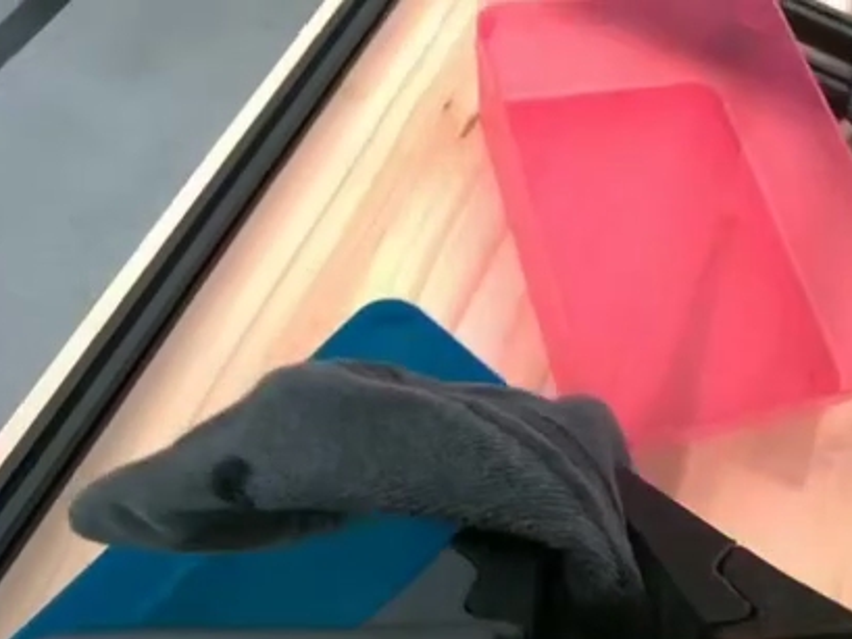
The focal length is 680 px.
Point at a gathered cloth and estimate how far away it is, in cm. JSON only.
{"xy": [548, 490], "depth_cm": 8.2}
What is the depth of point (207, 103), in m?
1.394
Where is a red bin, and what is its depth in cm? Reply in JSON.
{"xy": [694, 248], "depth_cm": 40.6}
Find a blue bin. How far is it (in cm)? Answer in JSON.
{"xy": [236, 604], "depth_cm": 29.4}
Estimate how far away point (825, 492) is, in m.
0.365
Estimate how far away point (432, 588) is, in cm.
6.6
